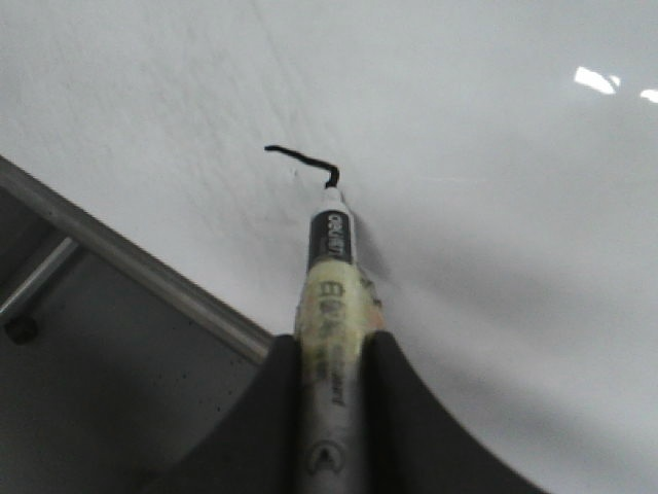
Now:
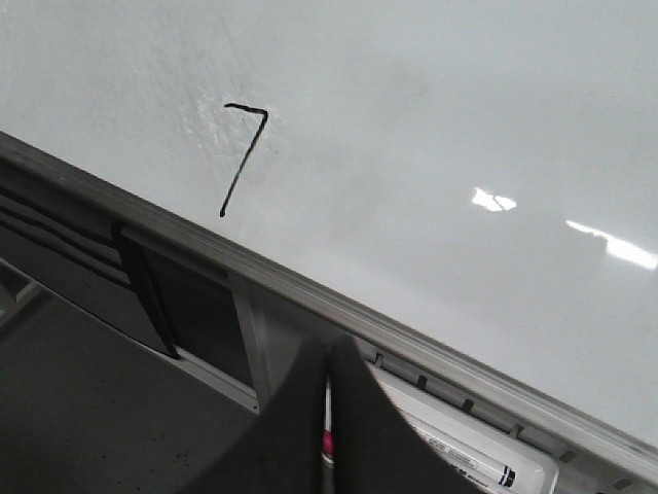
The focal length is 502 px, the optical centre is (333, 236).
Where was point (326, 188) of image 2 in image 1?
[439, 310]
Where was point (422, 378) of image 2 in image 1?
hidden
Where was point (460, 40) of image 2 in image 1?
out of view
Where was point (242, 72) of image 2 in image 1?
[292, 95]
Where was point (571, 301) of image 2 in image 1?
out of view
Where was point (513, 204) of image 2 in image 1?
out of view
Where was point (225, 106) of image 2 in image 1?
[267, 149]
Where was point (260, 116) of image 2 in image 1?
[325, 174]
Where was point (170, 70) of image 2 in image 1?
[176, 77]
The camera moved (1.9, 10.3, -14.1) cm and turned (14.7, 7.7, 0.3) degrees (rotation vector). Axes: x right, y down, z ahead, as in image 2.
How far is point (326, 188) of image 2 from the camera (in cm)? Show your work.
Match in image 1: (439, 310)
Lens distortion: small
With the camera's turn undone = (439, 310) rotated by (-14.7, -7.7, -0.3) degrees = (376, 447)
Disparity in y = 447 - 188 = 259 px
Pixels from centre = 447 - 236 = 211 px
Depth = (focal length * move down - pixels from centre * move ahead) / disparity = (502 * 10.3 - 211 * (-14.1)) / 259 = (5170.6 - (-2975.1)) / 259 = 8145.7 / 259 = 31.5 cm
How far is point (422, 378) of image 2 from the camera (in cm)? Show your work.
Match in image 1: hidden, so can't triangulate
Estimated depth: about 41.6 cm
